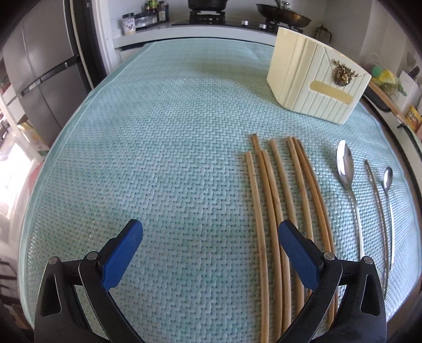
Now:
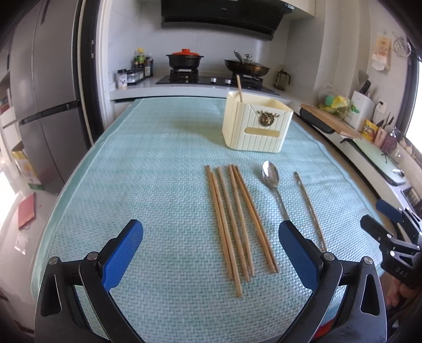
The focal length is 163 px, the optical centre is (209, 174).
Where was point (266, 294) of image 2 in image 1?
out of view
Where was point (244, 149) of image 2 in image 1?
[304, 112]
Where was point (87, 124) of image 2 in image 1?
[90, 78]
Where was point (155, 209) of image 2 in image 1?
[156, 229]
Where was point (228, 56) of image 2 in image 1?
[259, 3]
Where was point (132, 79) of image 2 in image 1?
[142, 23]
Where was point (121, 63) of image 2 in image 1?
[128, 10]
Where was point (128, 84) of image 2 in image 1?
[137, 28]
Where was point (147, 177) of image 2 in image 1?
[145, 155]
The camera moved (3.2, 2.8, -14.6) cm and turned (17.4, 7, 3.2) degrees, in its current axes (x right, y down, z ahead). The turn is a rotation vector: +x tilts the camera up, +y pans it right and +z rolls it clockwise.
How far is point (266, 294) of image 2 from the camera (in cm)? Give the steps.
Same point in image 1: out of view, so can't triangulate
Depth by eye ≈ 15.2 cm
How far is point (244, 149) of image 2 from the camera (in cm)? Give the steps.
Same point in image 1: (304, 112)
Lens distortion: too large to triangulate
Depth by eye ≈ 40.0 cm
